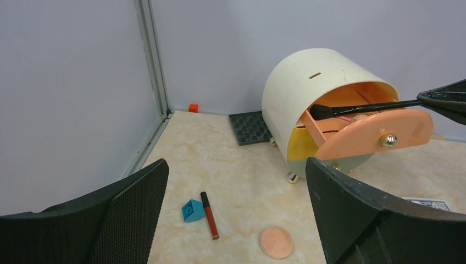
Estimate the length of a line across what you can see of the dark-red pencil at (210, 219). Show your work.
True size ≈ 10.3 cm
Opposite edges: (202, 191), (216, 239)
Size in pixels = √((216 - 202)² + (239 - 191)²) = 50 px
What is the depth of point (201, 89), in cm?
73.1
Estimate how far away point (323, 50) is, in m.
0.505
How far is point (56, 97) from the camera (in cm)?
37.7
